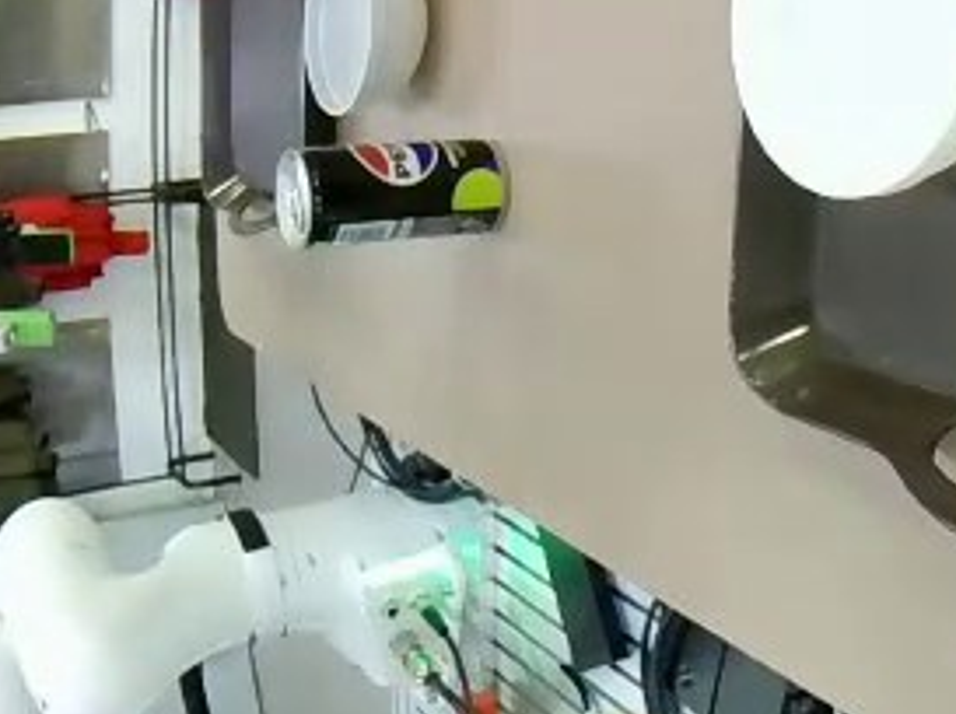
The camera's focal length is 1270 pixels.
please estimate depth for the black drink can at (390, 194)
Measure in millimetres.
622 millimetres
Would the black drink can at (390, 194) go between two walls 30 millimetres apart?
No
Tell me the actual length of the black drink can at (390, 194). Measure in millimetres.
123 millimetres
